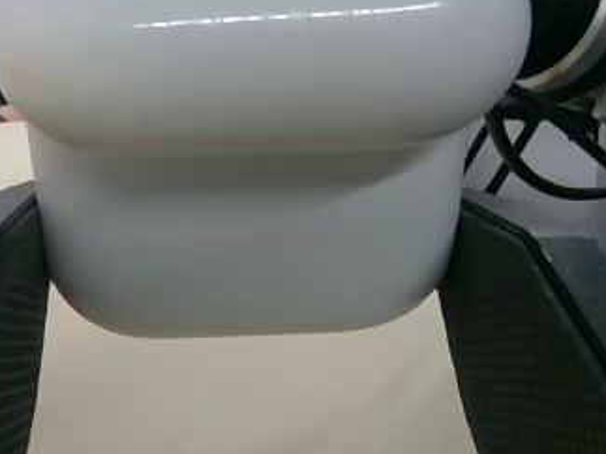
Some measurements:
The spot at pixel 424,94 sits 7.1cm from the camera.
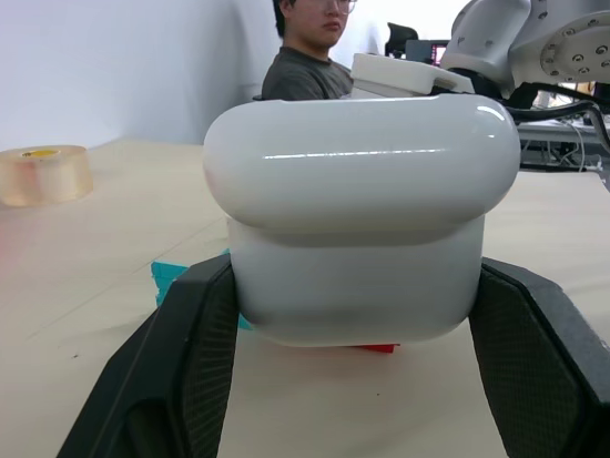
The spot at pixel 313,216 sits 7.5cm from the camera.
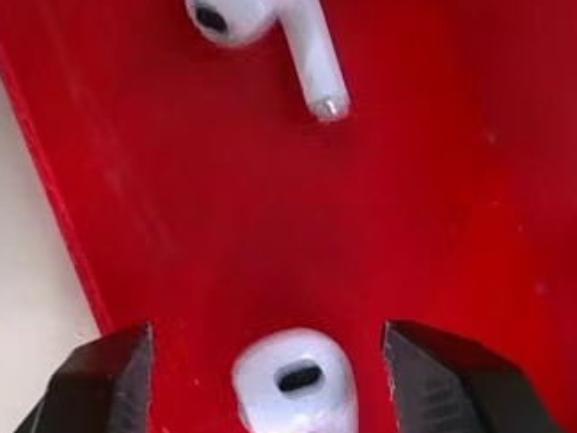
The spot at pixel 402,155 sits 13.0cm from the camera.
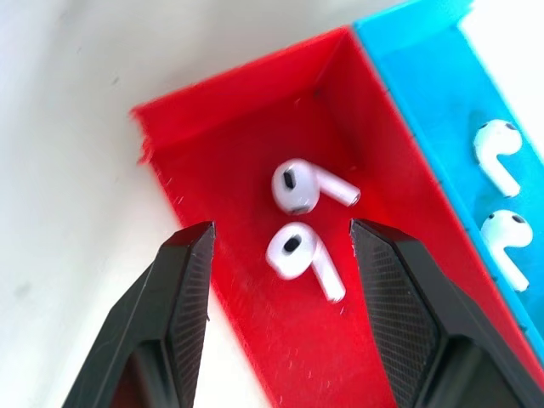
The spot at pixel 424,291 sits 6.3cm from the camera.
